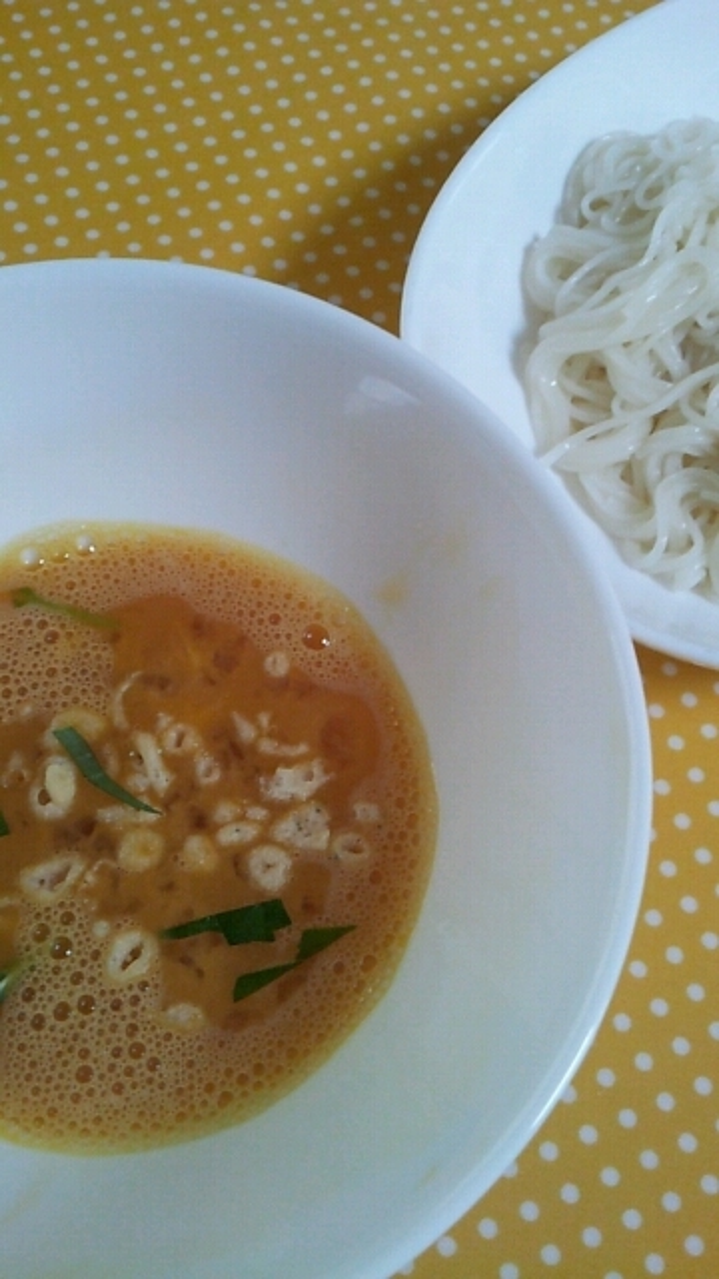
What's the camera's distance to the point at (x=420, y=872), in cm?
Answer:
30.0cm
How far is the chopped green onion near (x=236, y=924) from where the picture was taken, in cm?
Answer:
29.8cm
Depth estimate for the point at (x=46, y=840), please. Use cm.
Answer:
30.7cm
I need to know if the point at (x=652, y=926) is closer than 22cm to the camera.
Answer:
no
